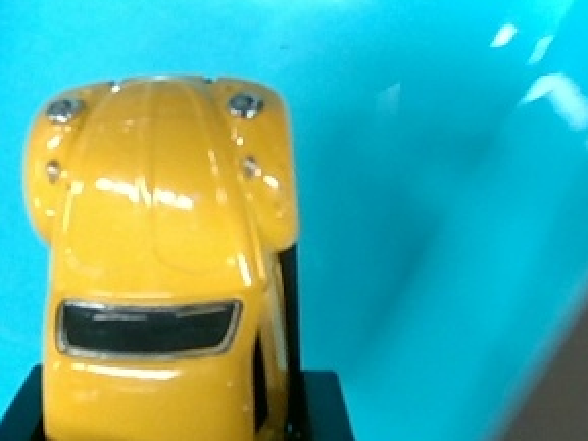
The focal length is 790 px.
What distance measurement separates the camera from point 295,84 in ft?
0.93

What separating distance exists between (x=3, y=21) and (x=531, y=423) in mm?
251

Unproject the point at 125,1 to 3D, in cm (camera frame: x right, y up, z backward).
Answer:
(-6.1, 7.9, -27.7)

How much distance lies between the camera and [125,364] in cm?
12.0

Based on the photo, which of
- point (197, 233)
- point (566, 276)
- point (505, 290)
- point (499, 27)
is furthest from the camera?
point (499, 27)

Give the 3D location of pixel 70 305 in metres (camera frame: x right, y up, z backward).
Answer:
(-0.035, -0.013, -0.123)

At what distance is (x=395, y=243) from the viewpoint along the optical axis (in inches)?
11.79

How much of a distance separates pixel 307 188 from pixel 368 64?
0.05 metres

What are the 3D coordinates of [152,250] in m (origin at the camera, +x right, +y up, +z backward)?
(-0.022, -0.004, -0.122)

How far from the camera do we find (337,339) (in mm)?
311

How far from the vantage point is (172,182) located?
0.402 feet

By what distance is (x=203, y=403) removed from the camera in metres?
0.12

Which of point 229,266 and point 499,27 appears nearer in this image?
point 229,266

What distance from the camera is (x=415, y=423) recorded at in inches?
10.90

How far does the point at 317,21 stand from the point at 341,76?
2.2cm

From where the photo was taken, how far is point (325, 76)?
28.2 centimetres

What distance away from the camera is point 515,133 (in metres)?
0.28

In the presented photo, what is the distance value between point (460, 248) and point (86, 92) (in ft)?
0.60

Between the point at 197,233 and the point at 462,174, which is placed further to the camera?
the point at 462,174

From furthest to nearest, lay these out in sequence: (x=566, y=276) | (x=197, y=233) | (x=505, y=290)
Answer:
1. (x=505, y=290)
2. (x=566, y=276)
3. (x=197, y=233)

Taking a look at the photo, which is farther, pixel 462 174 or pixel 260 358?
pixel 462 174

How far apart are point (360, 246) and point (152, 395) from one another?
0.609ft
